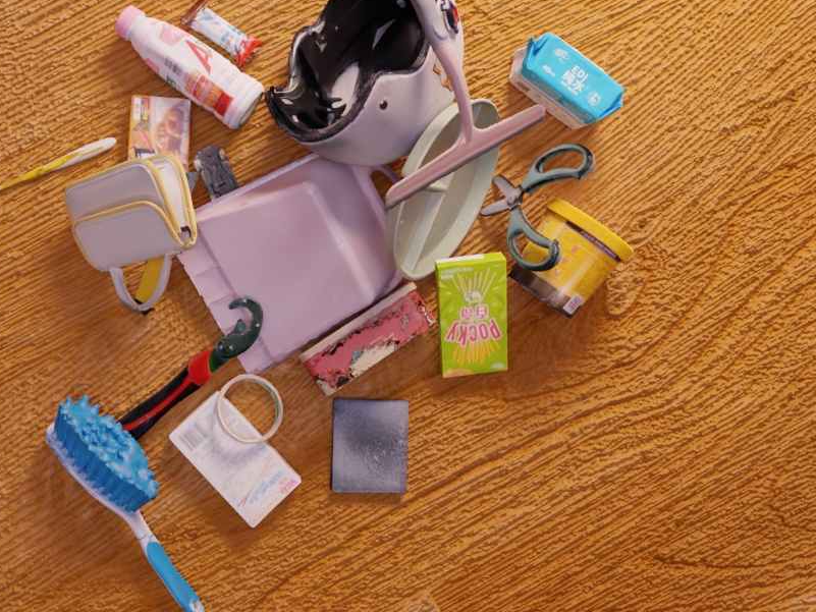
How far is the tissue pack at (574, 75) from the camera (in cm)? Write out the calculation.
Opposite edges: (519, 48), (608, 116)
Physical span across the line of sight ≈ 14.0 cm
Apparent span = √((608 − 519)² + (116 − 48)²) = 112 px
Focal length ≈ 930 px
Depth = focal length × physical span / apparent span = 930 × 14.0 / 112 = 116.2 cm
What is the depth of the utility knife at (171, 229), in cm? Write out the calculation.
Opposite edges: (158, 155), (147, 312)
Physical span across the line of sight ≈ 19.3 cm
Apparent span = √((158 − 147)² + (312 − 155)²) = 157 px
Depth = focal length × physical span / apparent span = 930 × 19.3 / 157 = 114.3 cm
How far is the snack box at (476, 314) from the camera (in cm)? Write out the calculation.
Opposite edges: (470, 255), (476, 374)
Physical span across the line of sight ≈ 14.9 cm
Apparent span = √((476 − 470)² + (374 − 255)²) = 119 px
Depth = focal length × physical span / apparent span = 930 × 14.9 / 119 = 116.4 cm
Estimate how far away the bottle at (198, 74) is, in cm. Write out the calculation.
Opposite edges: (118, 16), (253, 111)
Physical span across the line of sight ≈ 20.5 cm
Apparent span = √((253 − 118)² + (111 − 16)²) = 165 px
Depth = focal length × physical span / apparent span = 930 × 20.5 / 165 = 115.5 cm
